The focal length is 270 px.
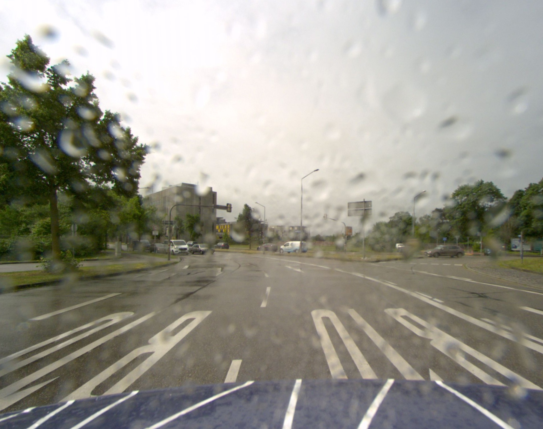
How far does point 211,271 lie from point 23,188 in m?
8.74

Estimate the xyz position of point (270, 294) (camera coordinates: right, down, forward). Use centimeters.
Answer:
(-1, 258, 859)

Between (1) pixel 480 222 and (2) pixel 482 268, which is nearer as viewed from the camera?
(2) pixel 482 268

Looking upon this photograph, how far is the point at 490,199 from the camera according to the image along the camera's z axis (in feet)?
228

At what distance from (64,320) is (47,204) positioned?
1389 centimetres

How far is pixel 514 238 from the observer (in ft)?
175

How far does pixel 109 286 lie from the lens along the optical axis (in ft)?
36.4

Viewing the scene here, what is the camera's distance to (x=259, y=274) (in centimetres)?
1420

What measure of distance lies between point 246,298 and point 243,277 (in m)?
4.84

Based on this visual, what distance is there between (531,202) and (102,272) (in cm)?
7266

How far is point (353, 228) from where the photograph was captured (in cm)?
4595

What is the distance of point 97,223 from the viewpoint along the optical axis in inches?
1210

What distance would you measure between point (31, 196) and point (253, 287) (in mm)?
10405

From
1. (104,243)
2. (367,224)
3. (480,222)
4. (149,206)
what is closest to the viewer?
(367,224)

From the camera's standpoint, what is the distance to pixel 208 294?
9.05 metres

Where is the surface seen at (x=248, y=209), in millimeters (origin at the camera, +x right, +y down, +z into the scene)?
(-4663, -888, 61084)

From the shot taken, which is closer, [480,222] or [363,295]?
[363,295]

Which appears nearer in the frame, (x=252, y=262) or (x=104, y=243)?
(x=252, y=262)

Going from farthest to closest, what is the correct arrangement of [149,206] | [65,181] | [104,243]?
[149,206], [104,243], [65,181]

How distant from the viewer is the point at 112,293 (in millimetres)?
9330

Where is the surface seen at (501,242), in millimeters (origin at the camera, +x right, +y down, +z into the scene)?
(51854, 6139, 55816)

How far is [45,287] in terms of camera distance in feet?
35.6

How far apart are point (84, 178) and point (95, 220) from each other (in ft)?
49.4
